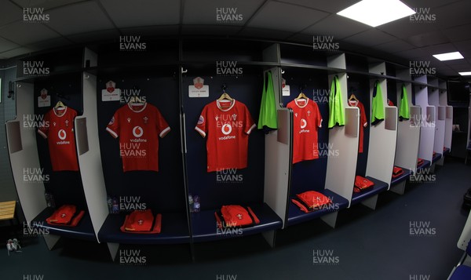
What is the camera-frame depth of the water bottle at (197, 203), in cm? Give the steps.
Edges: (197, 195), (197, 212)
Real span across the view ≈ 19.4 cm
Apparent span = 212 - 195 = 17 px
Focal length ≈ 190 px
Distance from the camera = focal length · real span / apparent span = 190 · 19.4 / 17 = 216.8 cm
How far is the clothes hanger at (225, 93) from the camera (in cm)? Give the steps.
Edges: (225, 83), (225, 100)
Real span across the view ≈ 18.4 cm
Apparent span = 100 - 83 = 17 px
Distance from the camera = focal length · real span / apparent span = 190 · 18.4 / 17 = 205.6 cm
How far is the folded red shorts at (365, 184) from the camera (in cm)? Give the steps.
Edges: (354, 184), (374, 184)
Real span across the view ≈ 29.7 cm
Apparent span = 374 - 354 = 20 px
Distance from the camera = focal length · real span / apparent span = 190 · 29.7 / 20 = 282.1 cm
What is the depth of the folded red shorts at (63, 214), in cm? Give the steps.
Edges: (54, 224), (74, 205)
Real span across the view ≈ 30.8 cm
Apparent span = √((74 - 54)² + (224 - 205)²) = 28 px
Distance from the camera = focal length · real span / apparent span = 190 · 30.8 / 28 = 209.0 cm
